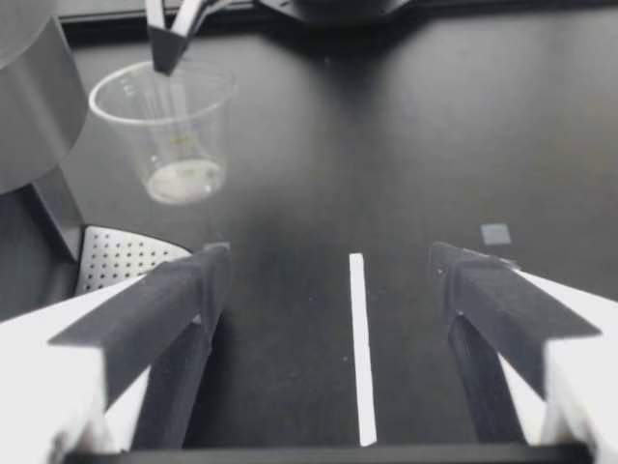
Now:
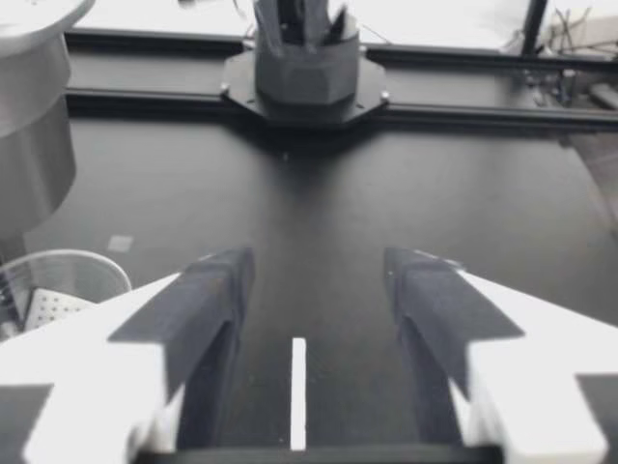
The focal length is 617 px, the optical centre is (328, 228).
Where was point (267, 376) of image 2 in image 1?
[326, 295]
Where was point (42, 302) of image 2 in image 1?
[94, 241]
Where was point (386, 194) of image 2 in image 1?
[439, 90]
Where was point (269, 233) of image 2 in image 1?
[317, 145]
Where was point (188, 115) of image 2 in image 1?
[221, 27]
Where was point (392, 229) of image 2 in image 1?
[448, 128]
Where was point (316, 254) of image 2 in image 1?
[367, 163]
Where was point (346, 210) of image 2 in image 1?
[396, 112]
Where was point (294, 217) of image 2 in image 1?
[342, 125]
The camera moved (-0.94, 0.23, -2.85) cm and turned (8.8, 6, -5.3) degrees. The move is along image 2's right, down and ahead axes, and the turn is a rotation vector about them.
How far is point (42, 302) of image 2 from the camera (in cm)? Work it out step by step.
In image 1: (94, 241)
Lens distortion: small
Without the rotation = (94, 241) rotated by (-8.8, -6, 5.3) degrees = (8, 313)
Parallax in x = 8 - 42 = -34 px
Pixels from centre = 8 - 328 = -320 px
Depth = (focal length * move right - pixels from centre * move ahead) / parallax = (617 * (-0.94) - (-320) * (-2.85)) / (-34) = (-579.98 - 912) / (-34) = -1491.98 / (-34) = 43.9 cm
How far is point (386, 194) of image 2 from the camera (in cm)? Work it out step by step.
In image 1: (439, 90)
Lens distortion: small
Without the rotation = (439, 90) rotated by (-8.8, -6, 5.3) degrees = (379, 196)
Parallax in x = 379 - 386 = -7 px, too small to triangulate
Depth by eye ~ 59.5 cm
